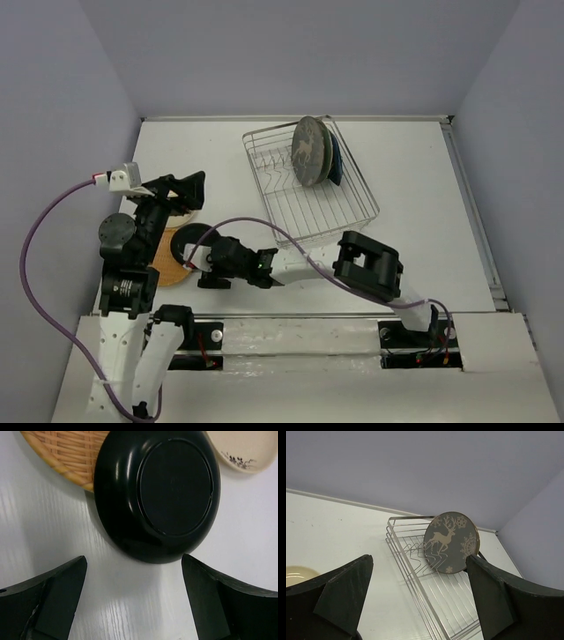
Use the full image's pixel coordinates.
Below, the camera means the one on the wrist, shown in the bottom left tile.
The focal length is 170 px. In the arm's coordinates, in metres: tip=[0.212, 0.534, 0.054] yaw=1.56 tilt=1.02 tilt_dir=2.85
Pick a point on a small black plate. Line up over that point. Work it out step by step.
Small black plate: pixel (169, 487)
Spot straight below the gripper: (124, 557)
Offset right in the picture ≈ 0.024 m
Offset up in the picture ≈ 0.059 m
Picture right, in the arm's axes = (cos(yaw), sin(yaw)) = (cos(1.56), sin(1.56)) = (0.011, 1.000)
Picture up, in the arm's axes = (-sin(yaw), cos(yaw)) = (-1.000, 0.011)
Move = offset right × picture right + offset up × picture up = 0.024 × (0.011, 1.000) + 0.059 × (-1.000, 0.011) = (-0.059, 0.025) m
New position = tip + move = (0.212, 0.534) + (-0.059, 0.025) = (0.153, 0.559) m
Distance to move = √((-0.059)² + 0.025²) = 0.064 m
Already lined up (within 0.02 m)? 0.064 ≥ 0.02, so no
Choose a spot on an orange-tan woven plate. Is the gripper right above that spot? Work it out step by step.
Orange-tan woven plate: pixel (65, 453)
Spot straight below the gripper: (124, 557)
Offset right in the picture ≈ -0.057 m
Offset up in the picture ≈ 0.089 m
Picture right, in the arm's axes = (cos(yaw), sin(yaw)) = (cos(1.56), sin(1.56)) = (0.011, 1.000)
Picture up, in the arm's axes = (-sin(yaw), cos(yaw)) = (-1.000, 0.011)
Move = offset right × picture right + offset up × picture up = -0.057 × (0.011, 1.000) + 0.089 × (-1.000, 0.011) = (-0.090, -0.056) m
New position = tip + move = (0.212, 0.534) + (-0.090, -0.056) = (0.122, 0.478) m
Distance to move = √((-0.090)² + (-0.056)²) = 0.106 m
Lined up (within 0.02 m)? 0.106 ≥ 0.02, so no
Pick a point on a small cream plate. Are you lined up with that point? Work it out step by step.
Small cream plate: pixel (243, 448)
Spot straight below the gripper: (124, 557)
Offset right in the picture ≈ 0.171 m
Offset up in the picture ≈ 0.148 m
Picture right, in the arm's axes = (cos(yaw), sin(yaw)) = (cos(1.56), sin(1.56)) = (0.011, 1.000)
Picture up, in the arm's axes = (-sin(yaw), cos(yaw)) = (-1.000, 0.011)
Move = offset right × picture right + offset up × picture up = 0.171 × (0.011, 1.000) + 0.148 × (-1.000, 0.011) = (-0.146, 0.173) m
New position = tip + move = (0.212, 0.534) + (-0.146, 0.173) = (0.066, 0.707) m
Distance to move = √((-0.146)² + 0.173²) = 0.226 m
Lined up (within 0.02 m)? 0.226 ≥ 0.02, so no
